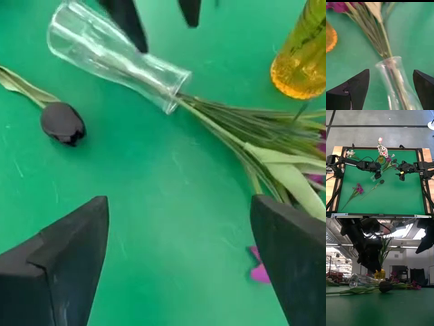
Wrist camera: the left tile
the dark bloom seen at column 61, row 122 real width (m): 0.04
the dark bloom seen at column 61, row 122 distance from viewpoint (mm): 269
